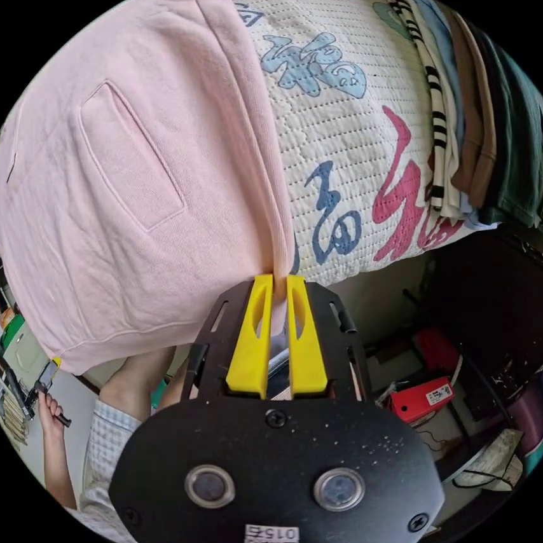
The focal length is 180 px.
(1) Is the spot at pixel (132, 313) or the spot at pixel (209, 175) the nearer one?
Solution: the spot at pixel (209, 175)
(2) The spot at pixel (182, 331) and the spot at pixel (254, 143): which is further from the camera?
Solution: the spot at pixel (182, 331)
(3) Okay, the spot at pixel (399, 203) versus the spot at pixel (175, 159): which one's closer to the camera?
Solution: the spot at pixel (175, 159)
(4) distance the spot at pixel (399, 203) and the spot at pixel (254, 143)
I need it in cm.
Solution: 16.2 centimetres
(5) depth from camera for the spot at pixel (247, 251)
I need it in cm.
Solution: 16.6 centimetres
